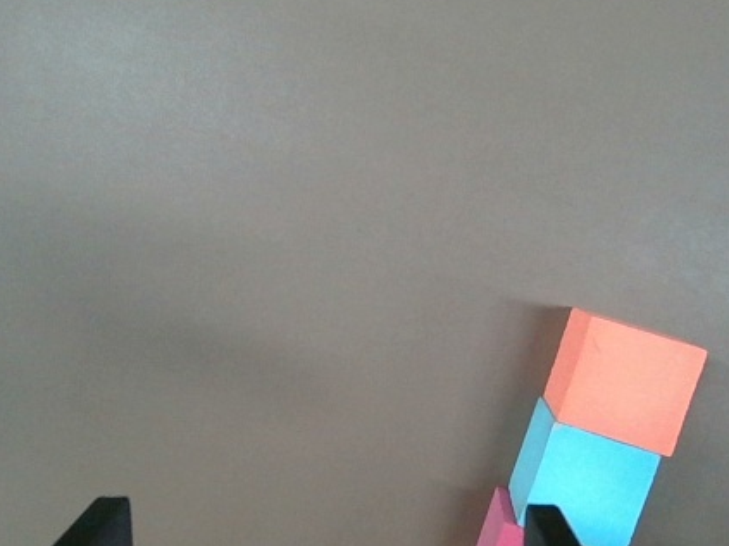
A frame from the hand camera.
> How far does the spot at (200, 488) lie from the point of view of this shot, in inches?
17.2 in.
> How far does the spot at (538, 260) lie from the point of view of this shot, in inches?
16.0 in.
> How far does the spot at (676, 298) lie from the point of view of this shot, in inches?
15.6 in.
